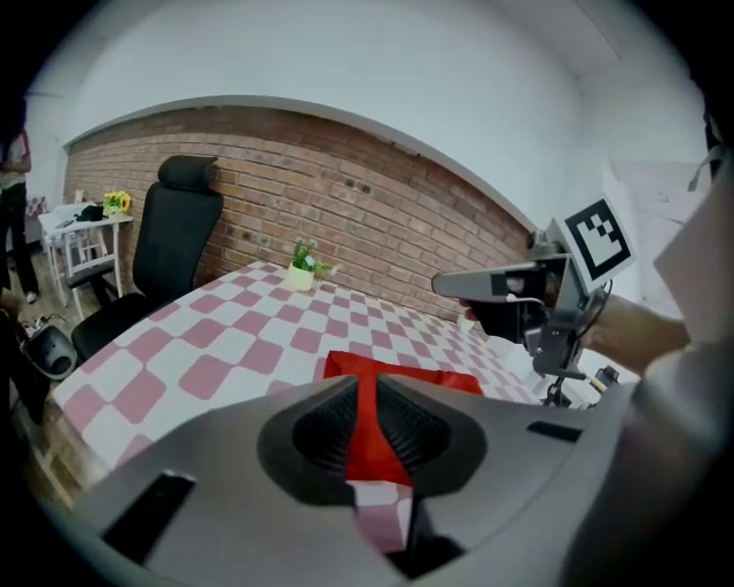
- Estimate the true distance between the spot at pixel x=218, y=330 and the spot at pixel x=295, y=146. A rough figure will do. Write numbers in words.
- seven hundred fifty-one millimetres
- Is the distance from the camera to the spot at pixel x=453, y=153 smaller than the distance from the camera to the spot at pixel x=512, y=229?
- yes
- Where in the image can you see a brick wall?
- x=379, y=205
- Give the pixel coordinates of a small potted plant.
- x=303, y=263
